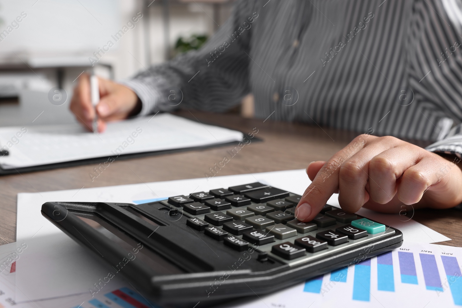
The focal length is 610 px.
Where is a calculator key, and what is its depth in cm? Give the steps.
Pixel: (266, 194)
Opposite edges: (244, 195), (288, 192)
Span in pixels = √((288 − 244)² + (195 − 192)²) = 44 px
True span ≈ 2.9 cm
Distance from the camera = focal length × true span / span in pixels = 610 × 2.9 / 44 = 40.2 cm
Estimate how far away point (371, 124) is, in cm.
75.7
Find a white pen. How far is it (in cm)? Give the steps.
Pixel: (94, 98)
Opposite edges: (93, 71), (96, 132)
Span in pixels = √((96 − 93)² + (132 − 71)²) = 61 px
True span ≈ 7.3 cm
Distance from the camera = focal length × true span / span in pixels = 610 × 7.3 / 61 = 73.0 cm
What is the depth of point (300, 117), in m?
0.82
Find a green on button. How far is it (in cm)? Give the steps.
Pixel: (368, 226)
Opposite edges: (351, 221), (384, 229)
Span in pixels = √((384 − 351)² + (229 − 221)²) = 34 px
True span ≈ 2.0 cm
Distance from the camera = focal length × true span / span in pixels = 610 × 2.0 / 34 = 35.9 cm
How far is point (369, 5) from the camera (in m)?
0.75
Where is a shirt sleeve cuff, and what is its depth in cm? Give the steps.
Pixel: (143, 94)
Opposite edges: (130, 79), (154, 107)
Span in pixels = √((154 − 130)² + (107 − 79)²) = 37 px
True span ≈ 5.0 cm
Distance from the camera = focal length × true span / span in pixels = 610 × 5.0 / 37 = 82.4 cm
